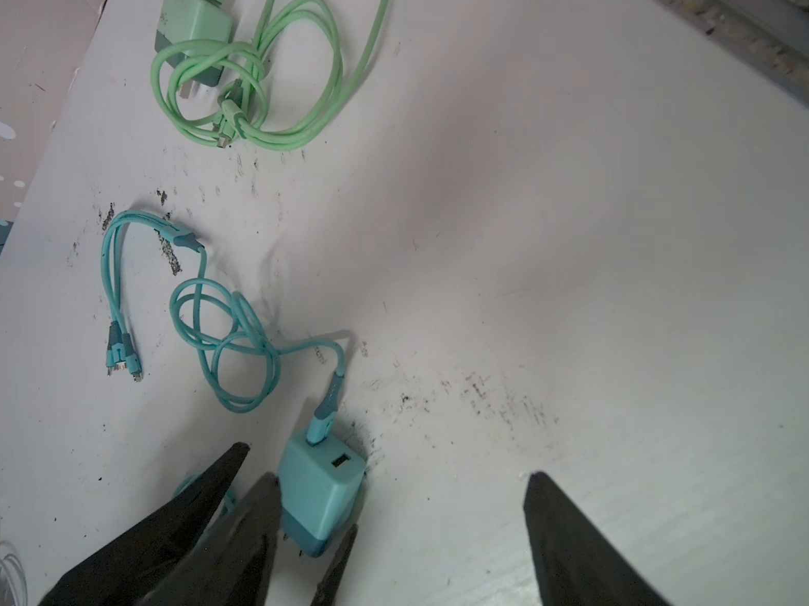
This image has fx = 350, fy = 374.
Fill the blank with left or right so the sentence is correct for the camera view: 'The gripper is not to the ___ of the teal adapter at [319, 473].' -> left
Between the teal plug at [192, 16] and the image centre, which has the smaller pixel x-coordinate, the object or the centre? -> the object
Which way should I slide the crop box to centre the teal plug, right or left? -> left
